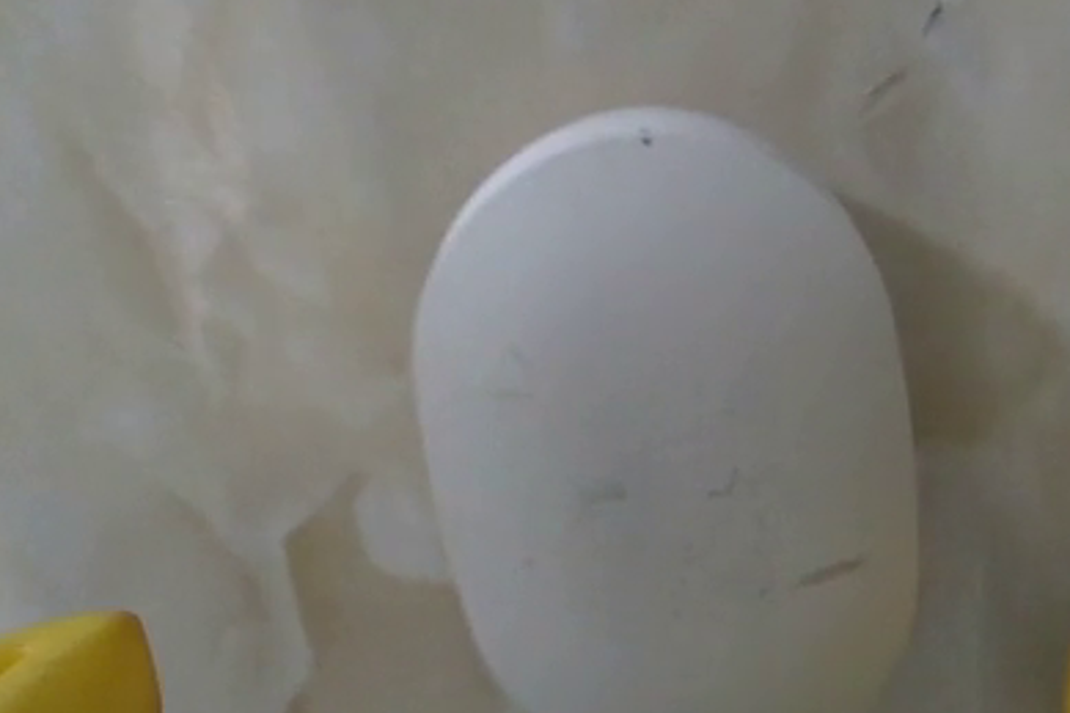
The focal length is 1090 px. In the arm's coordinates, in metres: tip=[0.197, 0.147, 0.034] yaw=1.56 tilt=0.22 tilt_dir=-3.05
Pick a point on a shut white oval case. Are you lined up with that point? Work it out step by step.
Shut white oval case: pixel (667, 428)
Where the gripper would land: (613, 668)
Error right in the image ≈ 0.005 m
Error up in the image ≈ 0.022 m
Image right, in the arm's axes = (cos(yaw), sin(yaw)) = (cos(1.56), sin(1.56)) = (0.011, 1.000)
Image up, in the arm's axes = (-sin(yaw), cos(yaw)) = (-1.000, 0.011)
Move = error right × image right + error up × image up = 0.005 × (0.011, 1.000) + 0.022 × (-1.000, 0.011) = (-0.022, 0.005) m
New position = tip + move = (0.197, 0.147) + (-0.022, 0.005) = (0.175, 0.152) m
Distance to move = √((-0.022)² + 0.005²) = 0.023 m
Lined up (within 0.02 m)? 0.023 ≥ 0.02, so no
